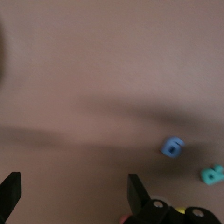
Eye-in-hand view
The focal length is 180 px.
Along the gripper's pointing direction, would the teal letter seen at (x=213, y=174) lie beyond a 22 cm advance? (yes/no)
No
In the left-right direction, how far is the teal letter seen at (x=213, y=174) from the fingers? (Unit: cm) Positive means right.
+22.4
